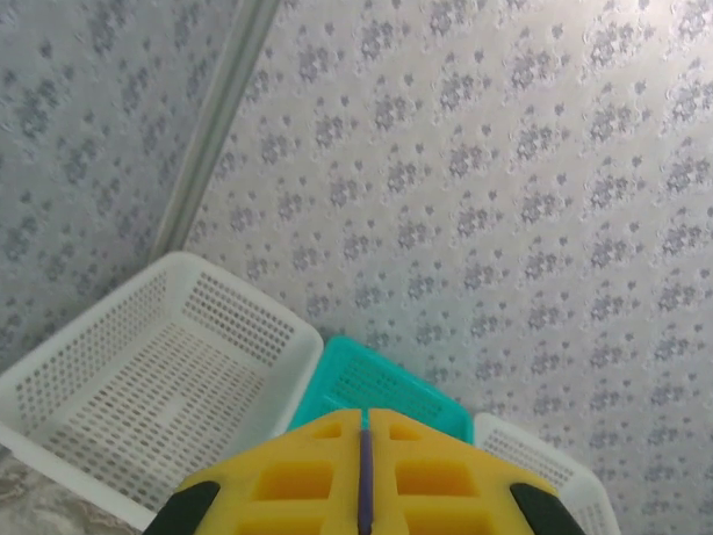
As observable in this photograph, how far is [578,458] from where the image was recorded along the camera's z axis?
782 mm

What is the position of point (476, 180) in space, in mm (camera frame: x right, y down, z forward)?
(159, -116, 603)

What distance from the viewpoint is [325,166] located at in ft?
2.101

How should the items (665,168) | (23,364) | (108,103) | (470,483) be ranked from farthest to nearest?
(665,168) → (23,364) → (108,103) → (470,483)

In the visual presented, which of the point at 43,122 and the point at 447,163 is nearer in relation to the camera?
the point at 43,122

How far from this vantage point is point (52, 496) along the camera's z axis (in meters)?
0.465

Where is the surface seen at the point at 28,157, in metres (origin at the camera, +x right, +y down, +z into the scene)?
(-0.261, -0.088, 0.359)

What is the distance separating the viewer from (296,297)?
75.5 cm

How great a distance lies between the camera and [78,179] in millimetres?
437

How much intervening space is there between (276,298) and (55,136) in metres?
0.439

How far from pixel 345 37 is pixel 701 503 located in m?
0.937

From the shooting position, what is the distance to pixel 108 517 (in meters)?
0.475

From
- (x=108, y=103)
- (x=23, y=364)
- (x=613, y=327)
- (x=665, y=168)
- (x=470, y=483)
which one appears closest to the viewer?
(x=470, y=483)

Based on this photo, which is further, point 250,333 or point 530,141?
point 250,333

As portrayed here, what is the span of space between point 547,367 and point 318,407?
1.197 feet

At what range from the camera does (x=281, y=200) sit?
68.0 centimetres

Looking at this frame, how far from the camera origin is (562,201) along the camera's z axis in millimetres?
591

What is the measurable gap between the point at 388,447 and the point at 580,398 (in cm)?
76.3

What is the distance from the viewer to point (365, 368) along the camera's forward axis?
719 mm

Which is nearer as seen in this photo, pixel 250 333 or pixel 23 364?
pixel 23 364

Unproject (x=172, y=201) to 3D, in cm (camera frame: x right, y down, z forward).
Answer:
(-27.4, -9.9, 67.7)

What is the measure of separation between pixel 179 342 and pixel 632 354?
0.673 m

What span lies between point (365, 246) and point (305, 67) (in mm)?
260
